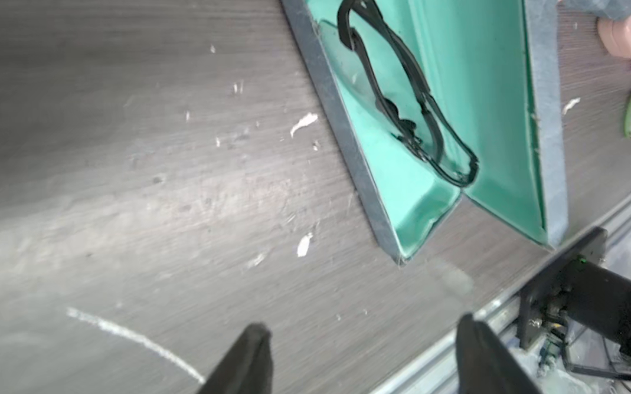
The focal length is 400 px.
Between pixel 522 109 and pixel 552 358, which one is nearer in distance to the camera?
pixel 522 109

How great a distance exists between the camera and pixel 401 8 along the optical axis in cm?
17.6

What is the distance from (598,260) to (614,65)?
21.9 centimetres

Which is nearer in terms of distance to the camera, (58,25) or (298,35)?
(58,25)

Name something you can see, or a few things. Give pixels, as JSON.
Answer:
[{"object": "glasses case", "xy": [475, 58]}]

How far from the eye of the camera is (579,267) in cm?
41.3

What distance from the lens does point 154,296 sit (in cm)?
17.2

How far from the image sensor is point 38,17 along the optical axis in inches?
4.75

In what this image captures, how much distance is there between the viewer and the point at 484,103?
178 mm

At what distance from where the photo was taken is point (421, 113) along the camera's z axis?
191mm

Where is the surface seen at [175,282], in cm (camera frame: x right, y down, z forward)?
(-5.5, 3.0, 17.5)

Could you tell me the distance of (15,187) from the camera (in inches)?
5.26

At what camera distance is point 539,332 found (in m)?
0.41

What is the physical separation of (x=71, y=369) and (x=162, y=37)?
116mm

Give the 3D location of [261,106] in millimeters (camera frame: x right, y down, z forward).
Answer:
(-22, -37, 171)

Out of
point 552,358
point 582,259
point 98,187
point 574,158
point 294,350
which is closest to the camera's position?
point 98,187

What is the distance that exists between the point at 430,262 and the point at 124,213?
199 millimetres

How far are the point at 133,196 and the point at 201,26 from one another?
0.06 meters
